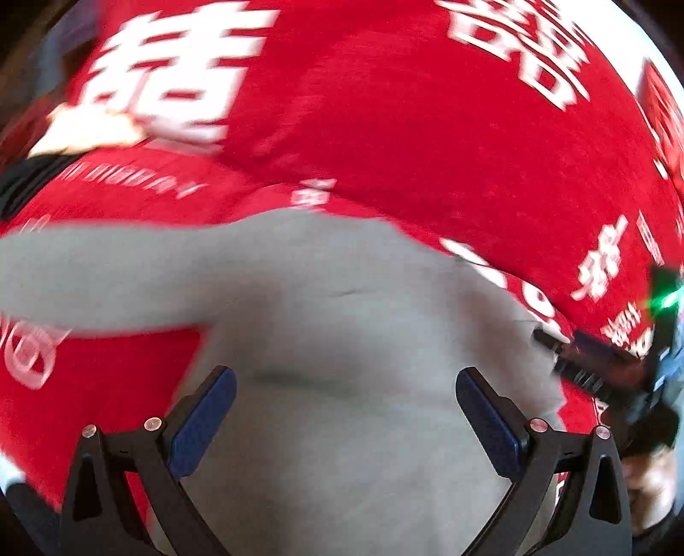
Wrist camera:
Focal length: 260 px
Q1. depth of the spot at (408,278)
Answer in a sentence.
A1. I'd estimate 254 millimetres.

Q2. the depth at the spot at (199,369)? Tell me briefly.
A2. Roughly 142 millimetres from the viewpoint.

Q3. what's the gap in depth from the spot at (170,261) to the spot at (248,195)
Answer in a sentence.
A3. It's 129 millimetres farther away.

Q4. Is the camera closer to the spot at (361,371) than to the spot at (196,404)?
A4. no

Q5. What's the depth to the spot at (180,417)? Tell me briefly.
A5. Roughly 68 millimetres.

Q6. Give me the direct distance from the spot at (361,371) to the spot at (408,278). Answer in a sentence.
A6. My estimate is 117 millimetres.

